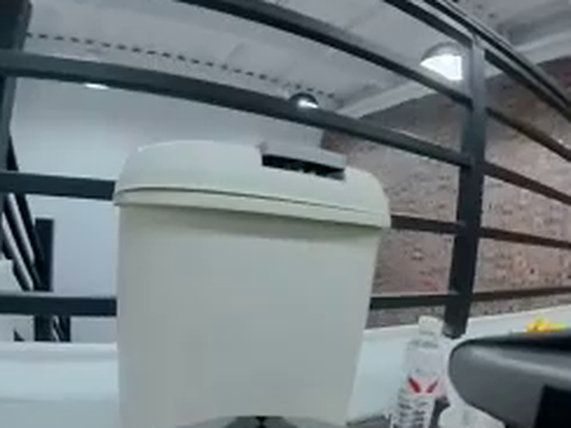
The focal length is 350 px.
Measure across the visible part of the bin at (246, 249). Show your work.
Real size ≈ 18.2 cm
Opposite edges: (117, 289), (369, 285)
Size in the image = √((369 - 117)² + (289 - 285)²) = 252 px
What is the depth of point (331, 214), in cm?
22.2
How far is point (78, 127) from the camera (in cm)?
365.5
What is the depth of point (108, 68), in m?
0.48
